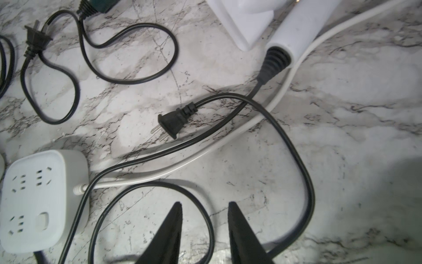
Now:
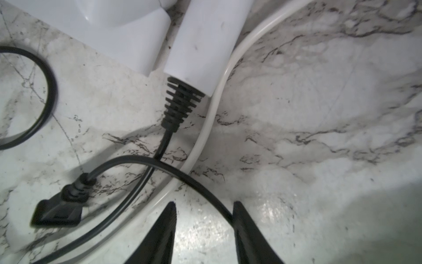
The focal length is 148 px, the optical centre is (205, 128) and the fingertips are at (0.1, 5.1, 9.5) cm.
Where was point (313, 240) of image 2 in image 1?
[361, 188]
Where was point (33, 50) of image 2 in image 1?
[168, 29]
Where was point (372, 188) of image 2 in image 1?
[414, 154]
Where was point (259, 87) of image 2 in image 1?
[325, 70]
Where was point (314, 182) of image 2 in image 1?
[364, 141]
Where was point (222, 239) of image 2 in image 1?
[282, 174]
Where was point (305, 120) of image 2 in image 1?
[359, 96]
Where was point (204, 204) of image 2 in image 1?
[270, 144]
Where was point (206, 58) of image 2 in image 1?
[302, 37]
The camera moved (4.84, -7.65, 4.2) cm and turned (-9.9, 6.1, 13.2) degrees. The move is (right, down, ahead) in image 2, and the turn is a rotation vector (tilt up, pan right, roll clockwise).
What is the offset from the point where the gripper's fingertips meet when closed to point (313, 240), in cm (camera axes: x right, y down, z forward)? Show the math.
Match in image 1: (361, 188)
Lens distortion: small
Corrected for the turn = (361, 188) rotated by (9.9, -6.1, -13.2) degrees = (332, 126)
Parallax in y = 126 - 240 = -114 px
Pixels from centre = 126 - 128 = -2 px
Depth = (focal length * move down - pixels from centre * move ahead) / parallax = (148 * (-7.65) - (-2) * 4.2) / (-114) = (-1132.2 - (-8.4)) / (-114) = -1123.8 / (-114) = 9.9 cm
Right of the camera ~ 7.3 cm
Down from the camera ~ 7.1 cm
From the fingertips = (right, down, depth) - fingertips = (7.3, 7.1, 9.9) - (0.1, 5.1, 9.5) = (7.2, 2.0, 0.4) cm
Between the fingers? no
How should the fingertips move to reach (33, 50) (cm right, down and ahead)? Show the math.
Match in image 1: (168, 29)
Lens distortion: small
Corrected for the turn = (168, 29) rotated by (9.9, -6.1, -13.2) degrees = (114, -3)
Parallax in x = 114 - 33 = 81 px
Pixels from centre = 114 - 205 = -91 px
Depth = (focal length * move right - pixels from centre * move ahead) / parallax = (148 * 4.84 - (-91) * 4.2) / 81 = (716.32 - (-382.2)) / 81 = 1098.52 / 81 = 13.6 cm
Right of the camera ~ -16.0 cm
Down from the camera ~ -6.7 cm
From the fingertips = (right, down, depth) - fingertips = (-16.0, -6.7, 13.6) - (0.1, 5.1, 9.5) = (-16.1, -11.8, 4.1) cm
Between the fingers? no
